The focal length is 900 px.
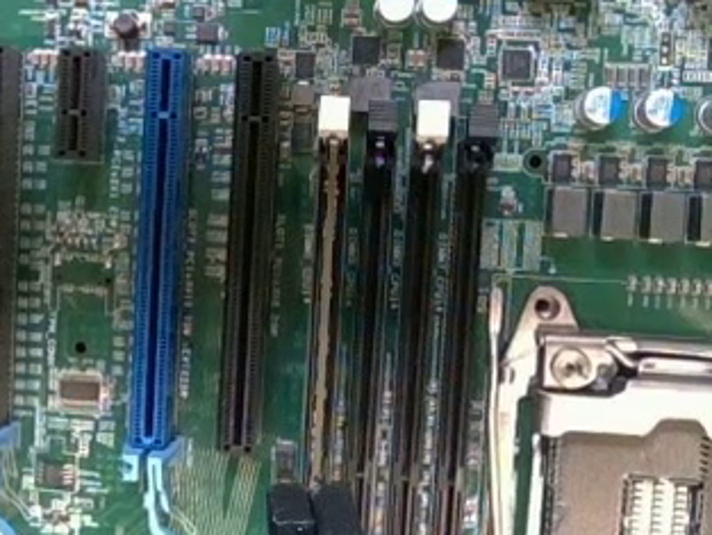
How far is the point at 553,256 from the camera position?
8.19 inches

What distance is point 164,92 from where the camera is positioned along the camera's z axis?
0.643 feet

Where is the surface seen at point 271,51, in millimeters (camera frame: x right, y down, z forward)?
(-19, -49, 202)

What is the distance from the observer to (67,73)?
0.196 meters

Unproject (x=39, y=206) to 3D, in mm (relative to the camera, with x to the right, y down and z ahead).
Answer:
(-75, -15, 205)

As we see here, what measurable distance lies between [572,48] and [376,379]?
85mm

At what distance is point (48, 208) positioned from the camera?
0.206 m

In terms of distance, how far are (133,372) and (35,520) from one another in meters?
0.048

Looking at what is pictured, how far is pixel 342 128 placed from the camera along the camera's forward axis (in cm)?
18.7

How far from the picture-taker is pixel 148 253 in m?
0.198

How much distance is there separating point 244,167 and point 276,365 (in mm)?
46

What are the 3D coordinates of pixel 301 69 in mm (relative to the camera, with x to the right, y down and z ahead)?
(-13, -45, 205)

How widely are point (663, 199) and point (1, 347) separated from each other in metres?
0.153

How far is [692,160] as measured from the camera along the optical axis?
20.7cm

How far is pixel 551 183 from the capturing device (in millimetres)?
207

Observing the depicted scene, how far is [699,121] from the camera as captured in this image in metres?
0.206

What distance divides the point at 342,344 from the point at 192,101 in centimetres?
6.6

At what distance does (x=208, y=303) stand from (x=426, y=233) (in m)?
0.053
